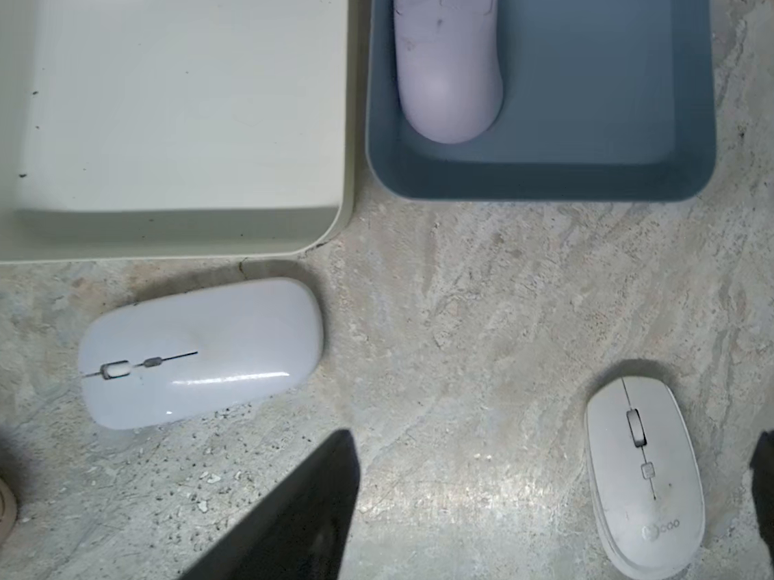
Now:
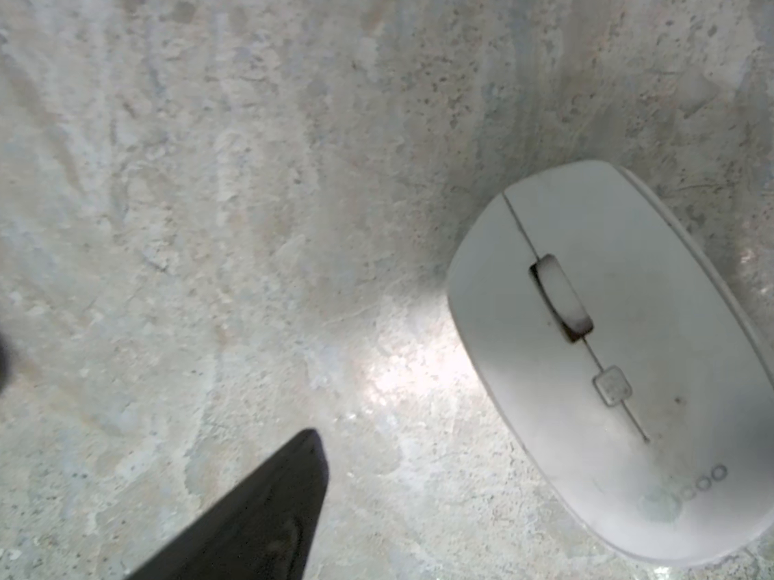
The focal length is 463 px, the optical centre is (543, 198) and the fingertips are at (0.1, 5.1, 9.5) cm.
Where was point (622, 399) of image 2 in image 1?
[650, 477]
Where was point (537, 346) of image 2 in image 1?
[621, 443]
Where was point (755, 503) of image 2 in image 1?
[687, 543]
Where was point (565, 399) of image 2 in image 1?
[626, 469]
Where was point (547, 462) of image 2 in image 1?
[606, 497]
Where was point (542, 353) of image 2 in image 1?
[622, 446]
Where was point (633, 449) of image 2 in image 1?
[648, 500]
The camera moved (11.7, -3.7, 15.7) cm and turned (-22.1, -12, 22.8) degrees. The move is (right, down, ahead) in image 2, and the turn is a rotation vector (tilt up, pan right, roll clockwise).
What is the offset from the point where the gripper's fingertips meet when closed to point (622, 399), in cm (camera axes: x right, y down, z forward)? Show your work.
Same point in image 1: (650, 477)
Lens distortion: small, but non-square pixels can throw off triangulation
Estimated depth ≈ 9.2 cm
Right of the camera ≈ 1.6 cm
Down from the camera ≈ 3.7 cm
Offset = (right, down, depth) - fingertips = (1.6, 3.7, 9.2) - (0.1, 5.1, 9.5) = (1.5, -1.4, -0.3) cm
If I closed now, would that point be between the fingertips? maybe
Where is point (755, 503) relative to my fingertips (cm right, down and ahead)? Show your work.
Same point in image 1: (687, 543)
Lens distortion: small, but non-square pixels can throw off triangulation
Estimated depth ≈ 8.8 cm
Right of the camera ≈ 4.0 cm
Down from the camera ≈ 5.4 cm
Offset = (right, down, depth) - fingertips = (4.0, 5.4, 8.8) - (0.1, 5.1, 9.5) = (3.9, 0.3, -0.7) cm
If I closed now, would that point be between the fingertips? maybe
